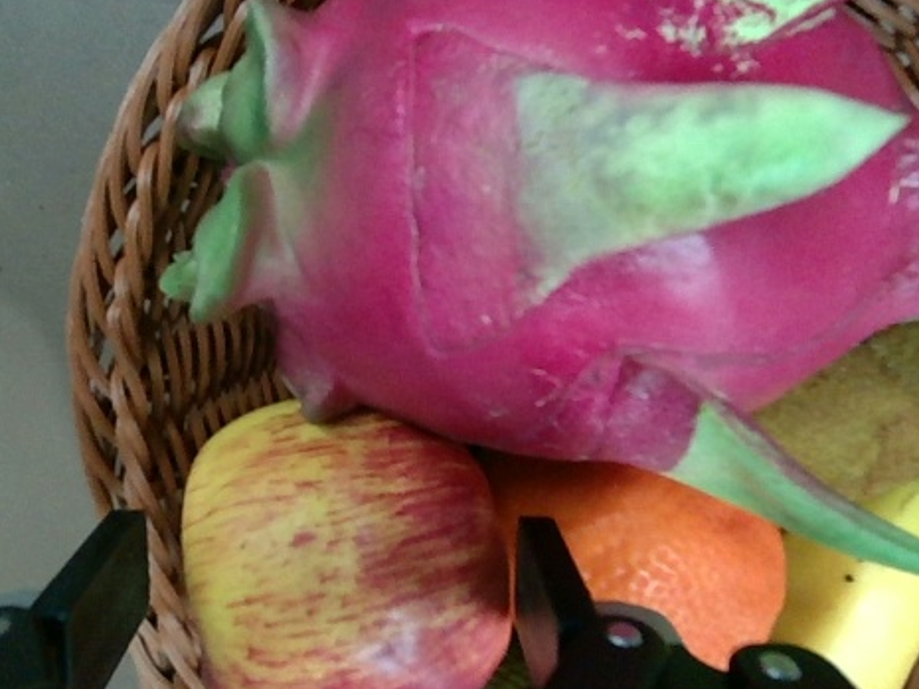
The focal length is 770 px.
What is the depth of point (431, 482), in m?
0.140
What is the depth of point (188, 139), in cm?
14.1
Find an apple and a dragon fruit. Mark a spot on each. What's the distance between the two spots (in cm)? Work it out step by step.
Apple: at (348, 589), depth ≈ 13.1 cm
Dragon fruit: at (574, 190), depth ≈ 9.4 cm
Offset in the image plane ≈ 7.0 cm
Depth offset = 13.1 − 9.4 = 3.7 cm
Distance = √(offset in the image plane² + depth offset²) = √(7.0² + 3.7²) = 7.9 cm
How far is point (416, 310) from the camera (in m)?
0.110
